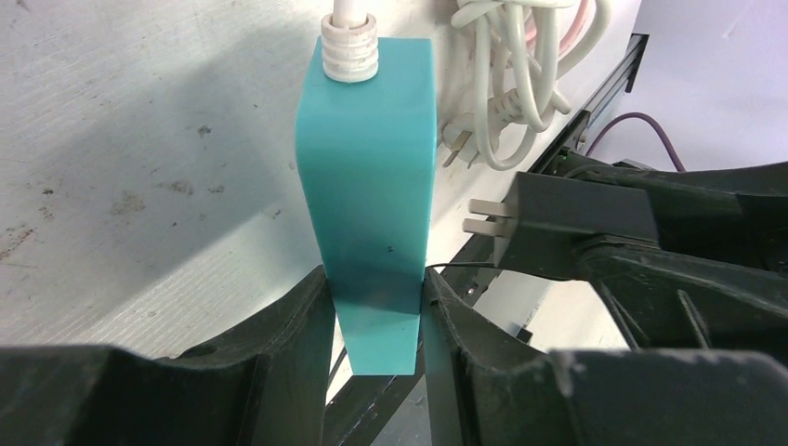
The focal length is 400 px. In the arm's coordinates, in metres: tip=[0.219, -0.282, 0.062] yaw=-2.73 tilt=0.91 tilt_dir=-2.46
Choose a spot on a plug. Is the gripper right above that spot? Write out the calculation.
Plug: at (557, 211)
Where the gripper would land: (283, 217)
Gap right in the image ≈ 0.046 m
Gap up in the image ≈ 0.023 m
Image right, in the arm's axes = (cos(yaw), sin(yaw)) = (cos(-2.73), sin(-2.73)) = (-0.916, -0.400)
Image up, in the arm's axes = (-sin(yaw), cos(yaw)) = (0.400, -0.916)
Move = gap right * image right + gap up * image up = 0.046 * (-0.916, -0.400) + 0.023 * (0.400, -0.916) = (-0.033, -0.039) m
Target = tip + move = (0.219, -0.282) + (-0.033, -0.039) = (0.186, -0.321) m
Distance to move = sqrt((-0.033)^2 + (-0.039)^2) = 0.051 m
Lined up (within 0.02 m)? 0.051 >= 0.02, so no
